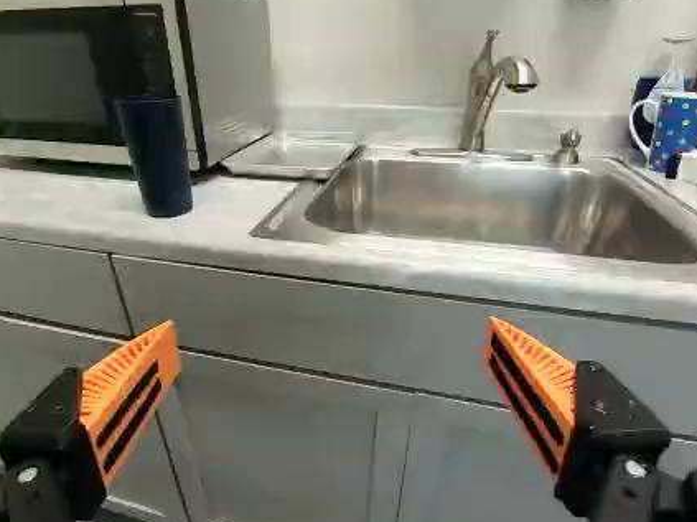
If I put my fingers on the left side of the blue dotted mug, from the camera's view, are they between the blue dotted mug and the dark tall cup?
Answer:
yes
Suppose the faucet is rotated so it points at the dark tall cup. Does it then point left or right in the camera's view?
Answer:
left
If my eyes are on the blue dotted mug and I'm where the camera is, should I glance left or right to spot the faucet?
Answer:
left
